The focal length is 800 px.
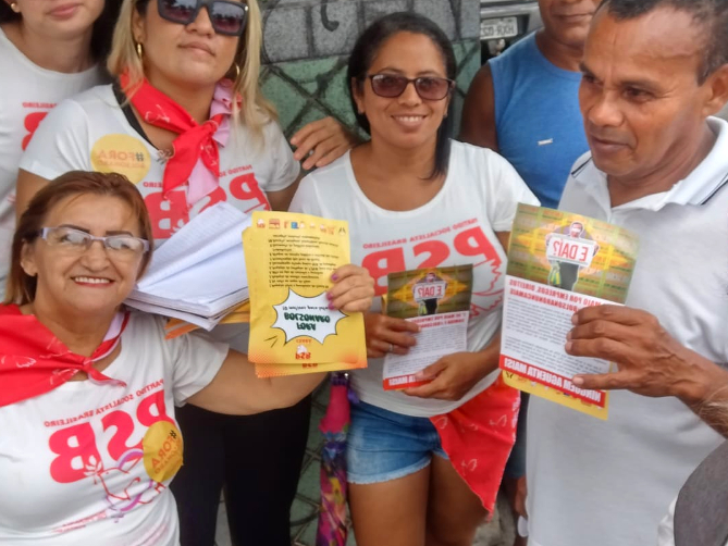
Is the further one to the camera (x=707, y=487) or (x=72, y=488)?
(x=72, y=488)

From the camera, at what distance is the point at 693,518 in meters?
1.16

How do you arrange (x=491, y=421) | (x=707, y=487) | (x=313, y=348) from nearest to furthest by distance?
1. (x=707, y=487)
2. (x=313, y=348)
3. (x=491, y=421)

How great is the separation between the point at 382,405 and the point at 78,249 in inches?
36.5

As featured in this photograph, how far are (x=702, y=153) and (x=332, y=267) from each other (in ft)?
2.88

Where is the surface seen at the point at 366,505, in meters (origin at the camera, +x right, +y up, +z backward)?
(0.01, -0.66, -2.27)

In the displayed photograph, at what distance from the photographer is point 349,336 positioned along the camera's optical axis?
1935 millimetres

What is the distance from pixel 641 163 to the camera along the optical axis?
170cm

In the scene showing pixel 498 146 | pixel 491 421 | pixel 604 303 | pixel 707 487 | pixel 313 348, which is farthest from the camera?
pixel 498 146

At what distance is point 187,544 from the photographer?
2.42 m

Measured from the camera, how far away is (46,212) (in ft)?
5.85

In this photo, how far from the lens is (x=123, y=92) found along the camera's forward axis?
7.01 ft

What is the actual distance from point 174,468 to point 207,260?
1.67 feet

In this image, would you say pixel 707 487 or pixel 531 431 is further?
pixel 531 431

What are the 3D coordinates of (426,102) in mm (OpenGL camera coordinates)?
(167, 455, -2149)

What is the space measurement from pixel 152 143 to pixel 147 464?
2.67ft

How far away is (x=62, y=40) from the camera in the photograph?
224 centimetres

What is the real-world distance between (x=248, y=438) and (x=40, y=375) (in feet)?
2.31

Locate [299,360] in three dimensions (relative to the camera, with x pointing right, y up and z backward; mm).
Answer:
(-149, -206, -1900)

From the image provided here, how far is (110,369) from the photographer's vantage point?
6.08 ft

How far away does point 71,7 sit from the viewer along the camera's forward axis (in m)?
2.19

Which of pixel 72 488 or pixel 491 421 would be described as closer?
pixel 72 488

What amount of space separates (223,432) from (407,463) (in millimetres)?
529
